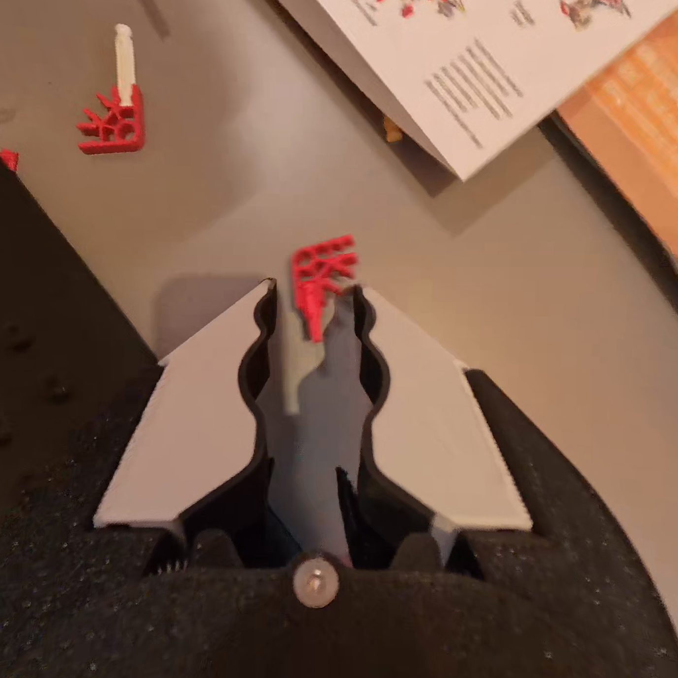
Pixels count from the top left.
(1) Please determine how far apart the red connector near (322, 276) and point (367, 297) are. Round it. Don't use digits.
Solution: Three centimetres
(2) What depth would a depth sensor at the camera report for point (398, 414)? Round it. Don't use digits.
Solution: Eight centimetres
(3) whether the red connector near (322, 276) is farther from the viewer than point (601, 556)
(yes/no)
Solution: Yes
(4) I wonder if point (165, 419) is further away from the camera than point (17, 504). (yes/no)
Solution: No
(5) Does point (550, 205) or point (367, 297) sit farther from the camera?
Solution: Point (550, 205)
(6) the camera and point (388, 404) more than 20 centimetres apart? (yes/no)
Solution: No
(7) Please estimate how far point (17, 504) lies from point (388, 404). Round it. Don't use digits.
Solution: Thirteen centimetres
